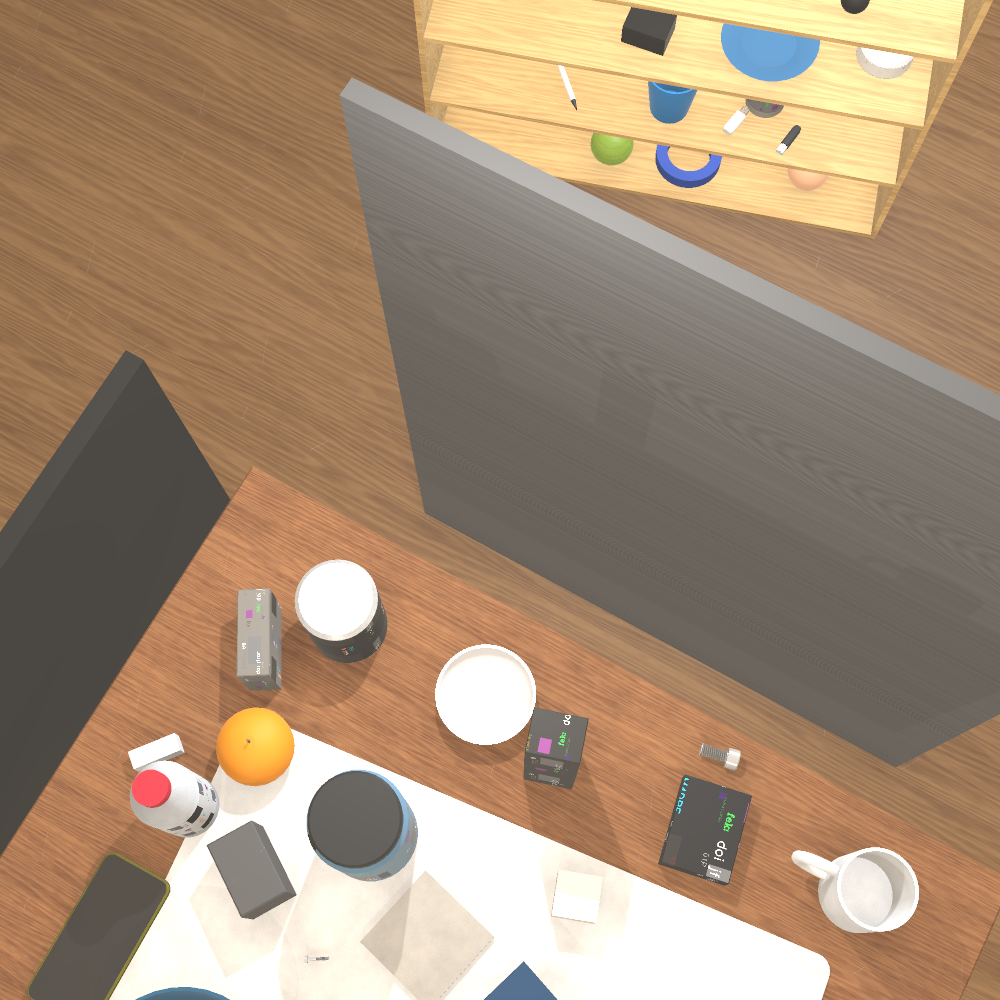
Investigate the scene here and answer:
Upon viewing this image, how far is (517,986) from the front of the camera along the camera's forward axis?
4.145 ft

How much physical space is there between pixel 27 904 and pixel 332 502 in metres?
1.123

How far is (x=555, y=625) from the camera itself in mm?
2310

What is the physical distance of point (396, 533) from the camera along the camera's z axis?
2359 millimetres

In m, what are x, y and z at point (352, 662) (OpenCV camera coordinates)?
(-0.140, 0.154, 1.382)

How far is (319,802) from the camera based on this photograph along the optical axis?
1.196 m

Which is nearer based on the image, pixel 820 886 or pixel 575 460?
pixel 820 886

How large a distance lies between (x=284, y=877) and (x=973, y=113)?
193.3 centimetres

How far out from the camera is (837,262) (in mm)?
2496

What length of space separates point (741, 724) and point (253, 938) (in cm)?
112.1

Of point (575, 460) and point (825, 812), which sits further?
point (575, 460)

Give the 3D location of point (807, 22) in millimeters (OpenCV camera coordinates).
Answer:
(428, -665, 2035)

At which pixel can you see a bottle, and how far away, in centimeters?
(174, 799), 122.4 centimeters

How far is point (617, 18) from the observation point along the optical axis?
7.346 feet

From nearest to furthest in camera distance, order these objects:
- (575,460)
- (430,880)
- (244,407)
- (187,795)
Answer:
(187,795), (430,880), (575,460), (244,407)

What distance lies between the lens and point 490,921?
4.308 ft

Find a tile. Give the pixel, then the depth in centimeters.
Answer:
[427,939], 130.2 centimeters

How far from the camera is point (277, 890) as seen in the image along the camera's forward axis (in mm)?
1261

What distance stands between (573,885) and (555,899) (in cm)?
2.0
